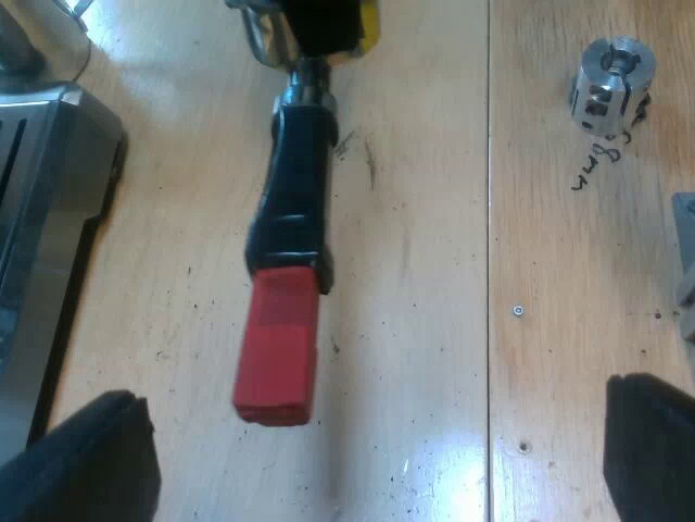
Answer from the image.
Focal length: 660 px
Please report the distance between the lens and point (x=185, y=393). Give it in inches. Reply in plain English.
Looking through the camera, point (x=185, y=393) is about 14.2 in away.

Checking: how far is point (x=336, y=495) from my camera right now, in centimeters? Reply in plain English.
Along the camera's viewing axis, point (x=336, y=495) is 32.6 cm out.

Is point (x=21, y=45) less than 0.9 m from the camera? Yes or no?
Yes

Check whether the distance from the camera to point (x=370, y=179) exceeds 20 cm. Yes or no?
Yes

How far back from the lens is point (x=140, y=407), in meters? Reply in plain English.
The camera sees point (x=140, y=407) at a depth of 0.115 m.

